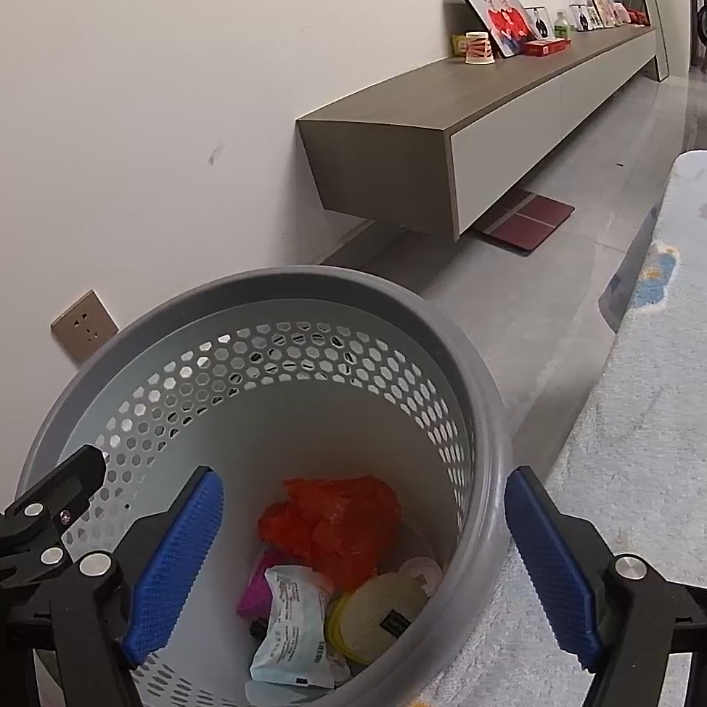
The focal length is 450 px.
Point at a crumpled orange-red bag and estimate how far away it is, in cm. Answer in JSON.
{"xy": [333, 520], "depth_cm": 33.6}
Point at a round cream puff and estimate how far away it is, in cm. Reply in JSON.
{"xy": [380, 615], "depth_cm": 30.4}
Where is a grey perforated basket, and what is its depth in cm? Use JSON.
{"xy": [289, 277], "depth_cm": 26.6}
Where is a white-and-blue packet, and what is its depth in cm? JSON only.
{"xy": [293, 636], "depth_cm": 29.2}
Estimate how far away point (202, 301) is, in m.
0.276
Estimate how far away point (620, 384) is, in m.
0.192
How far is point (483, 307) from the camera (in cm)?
87.2
